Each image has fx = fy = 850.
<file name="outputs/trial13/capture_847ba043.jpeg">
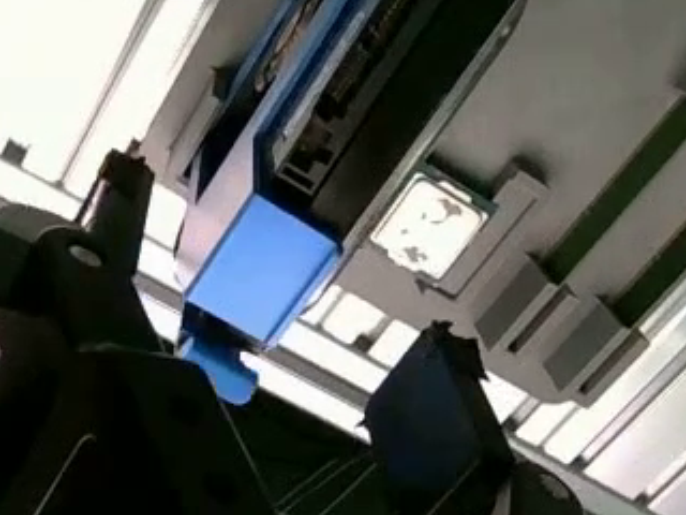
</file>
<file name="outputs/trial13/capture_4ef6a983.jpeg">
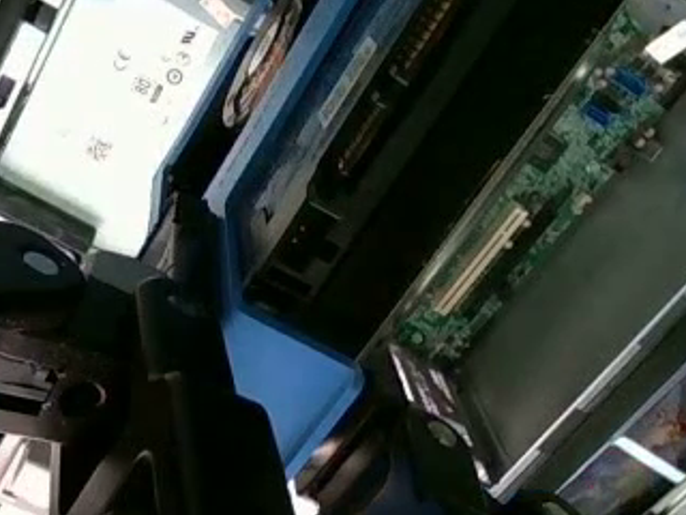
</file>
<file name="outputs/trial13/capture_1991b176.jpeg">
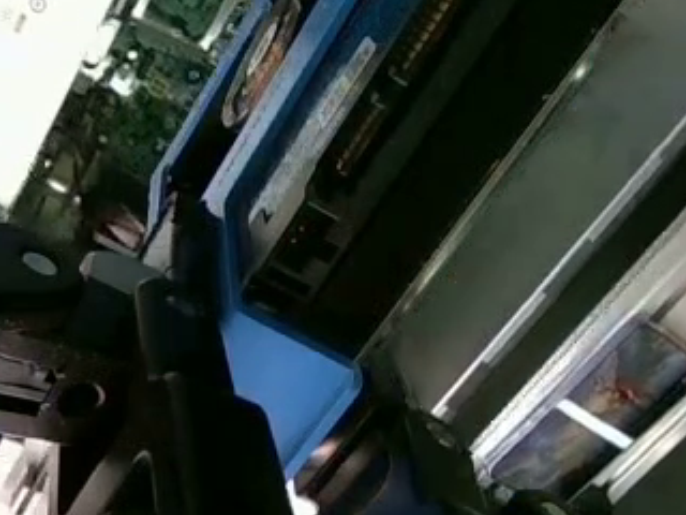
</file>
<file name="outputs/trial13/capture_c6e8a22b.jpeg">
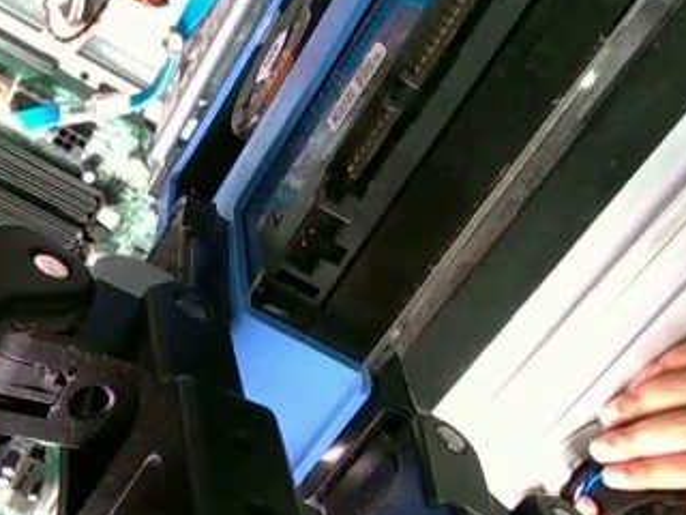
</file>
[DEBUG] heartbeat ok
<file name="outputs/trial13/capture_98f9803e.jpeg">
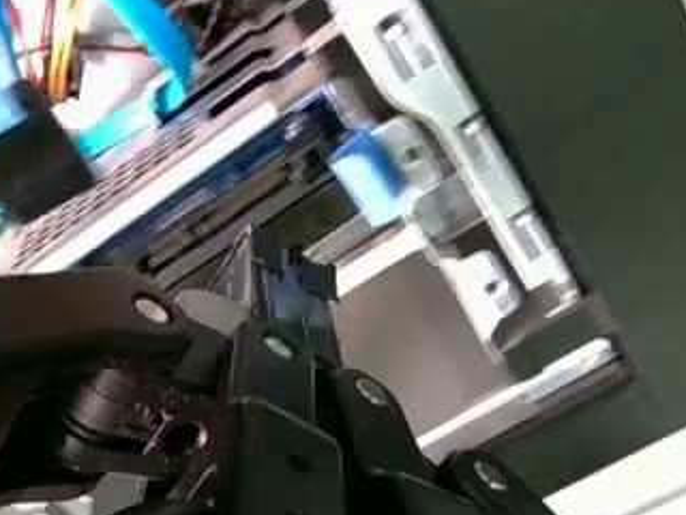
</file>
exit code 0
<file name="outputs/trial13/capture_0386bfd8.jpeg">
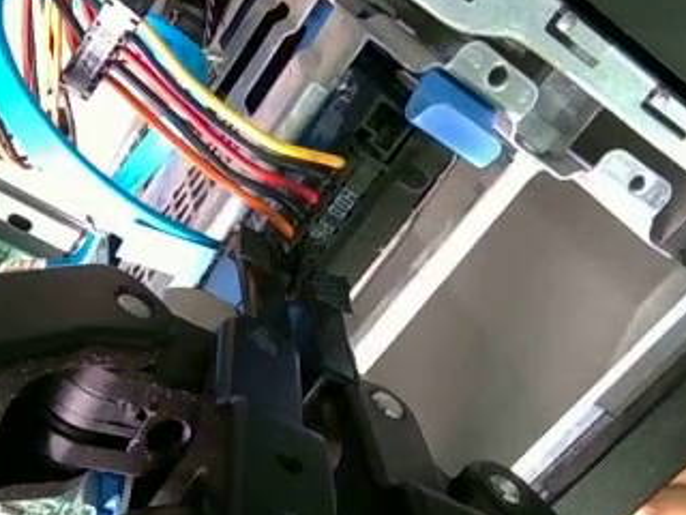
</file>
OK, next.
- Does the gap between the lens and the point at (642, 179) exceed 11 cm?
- Yes
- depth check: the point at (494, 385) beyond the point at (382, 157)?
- Yes
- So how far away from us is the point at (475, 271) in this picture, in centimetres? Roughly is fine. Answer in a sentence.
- Measured from the camera, the point at (475, 271) is 27 cm away.
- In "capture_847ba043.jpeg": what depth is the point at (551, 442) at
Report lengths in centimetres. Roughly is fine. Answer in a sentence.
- Seen from the camera, the point at (551, 442) lies at a depth of 39 cm.
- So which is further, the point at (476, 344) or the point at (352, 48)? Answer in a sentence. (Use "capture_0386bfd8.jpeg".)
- Depth comparison of the point at (476, 344) and the point at (352, 48): the farther is the point at (476, 344).
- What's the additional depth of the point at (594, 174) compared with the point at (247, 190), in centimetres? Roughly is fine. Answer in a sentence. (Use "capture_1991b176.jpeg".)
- The point at (594, 174) is farther from the camera than the point at (247, 190) by 29 cm.
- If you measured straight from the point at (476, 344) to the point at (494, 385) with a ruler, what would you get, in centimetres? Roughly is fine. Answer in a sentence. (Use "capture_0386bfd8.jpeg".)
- The estimated distance from the point at (494, 385) to the point at (476, 344) is 2 cm.
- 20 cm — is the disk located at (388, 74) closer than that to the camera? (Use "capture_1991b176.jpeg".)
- Yes
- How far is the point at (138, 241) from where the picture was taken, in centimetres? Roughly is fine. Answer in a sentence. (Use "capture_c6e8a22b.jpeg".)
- In camera coordinates, the point at (138, 241) has a depth of 38 cm.
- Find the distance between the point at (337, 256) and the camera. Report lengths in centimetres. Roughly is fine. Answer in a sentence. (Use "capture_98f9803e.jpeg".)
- In camera coordinates, the point at (337, 256) has a depth of 19 cm.
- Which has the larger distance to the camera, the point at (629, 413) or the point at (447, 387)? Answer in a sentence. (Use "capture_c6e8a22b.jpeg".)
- Of the point at (629, 413) and the point at (447, 387), the more distant from the viewpoint is the point at (629, 413).
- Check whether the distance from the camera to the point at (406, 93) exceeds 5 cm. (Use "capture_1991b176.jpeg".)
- Yes
